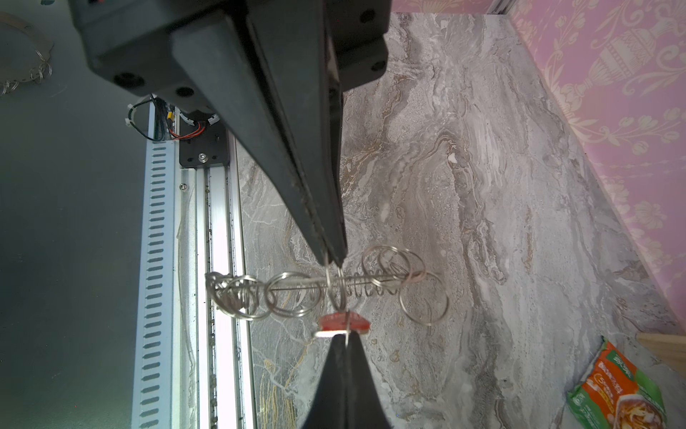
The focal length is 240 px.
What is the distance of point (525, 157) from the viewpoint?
495 mm

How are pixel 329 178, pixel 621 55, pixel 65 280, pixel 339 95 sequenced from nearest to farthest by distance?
pixel 329 178
pixel 339 95
pixel 65 280
pixel 621 55

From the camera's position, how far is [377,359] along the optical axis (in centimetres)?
33.1

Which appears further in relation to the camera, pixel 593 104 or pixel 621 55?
pixel 593 104

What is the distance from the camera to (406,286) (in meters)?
0.369

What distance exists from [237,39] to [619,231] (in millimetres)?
705

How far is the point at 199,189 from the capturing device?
14.46 inches

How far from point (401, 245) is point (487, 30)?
1.961ft

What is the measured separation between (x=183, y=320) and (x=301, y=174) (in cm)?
33.2

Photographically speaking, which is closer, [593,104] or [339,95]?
[339,95]

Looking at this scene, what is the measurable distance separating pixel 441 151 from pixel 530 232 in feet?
0.690

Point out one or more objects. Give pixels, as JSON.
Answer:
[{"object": "red-tagged key", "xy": [343, 322]}]

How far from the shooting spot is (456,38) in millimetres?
583

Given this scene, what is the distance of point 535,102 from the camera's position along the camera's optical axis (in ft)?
1.821

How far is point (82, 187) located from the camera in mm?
340

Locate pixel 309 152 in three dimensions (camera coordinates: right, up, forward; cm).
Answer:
(-1.1, 1.7, 7.7)

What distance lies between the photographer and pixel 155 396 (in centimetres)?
28.1

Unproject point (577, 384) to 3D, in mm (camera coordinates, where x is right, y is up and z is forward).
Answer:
(348, -246, 361)
